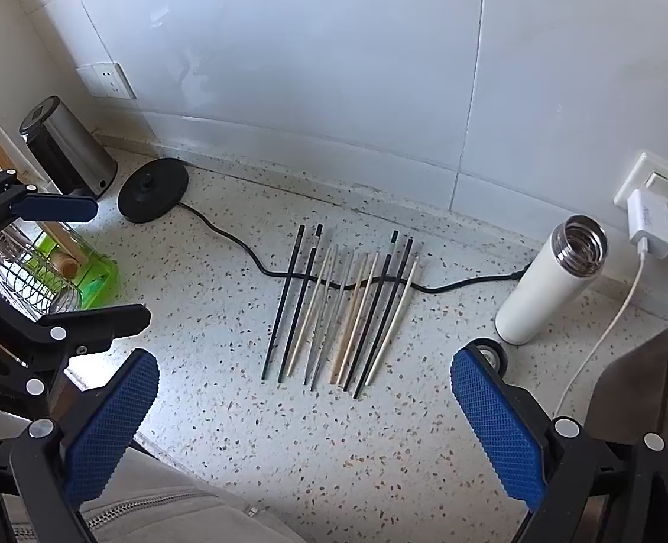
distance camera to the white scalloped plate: Not in this picture.
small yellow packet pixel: No small yellow packet in view.
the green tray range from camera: 0.541 metres.
